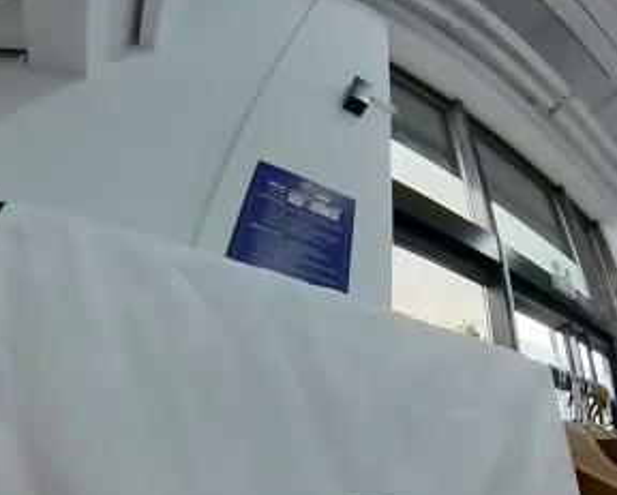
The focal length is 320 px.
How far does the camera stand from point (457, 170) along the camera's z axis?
236.9cm

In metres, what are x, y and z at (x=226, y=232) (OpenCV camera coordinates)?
(-0.185, -0.037, 0.756)

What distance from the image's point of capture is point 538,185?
341.1 cm

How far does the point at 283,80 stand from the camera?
1245 millimetres

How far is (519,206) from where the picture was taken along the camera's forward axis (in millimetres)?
2793

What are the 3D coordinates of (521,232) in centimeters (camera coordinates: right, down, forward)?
(171.9, -21.5, 238.5)

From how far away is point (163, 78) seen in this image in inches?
40.62

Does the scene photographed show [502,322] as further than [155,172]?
Yes

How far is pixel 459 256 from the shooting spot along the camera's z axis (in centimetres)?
162.6

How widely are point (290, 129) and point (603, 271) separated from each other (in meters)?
4.190

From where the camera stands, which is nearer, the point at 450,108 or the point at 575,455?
the point at 575,455

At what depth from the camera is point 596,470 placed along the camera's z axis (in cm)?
19.6

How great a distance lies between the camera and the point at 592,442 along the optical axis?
8.72 inches

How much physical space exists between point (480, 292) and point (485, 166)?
1.709 m

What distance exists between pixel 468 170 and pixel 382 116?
123.5cm

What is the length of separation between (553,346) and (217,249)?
2.139 m

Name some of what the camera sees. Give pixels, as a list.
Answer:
- cloth [211,382]

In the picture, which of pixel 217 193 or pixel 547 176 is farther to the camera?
pixel 547 176
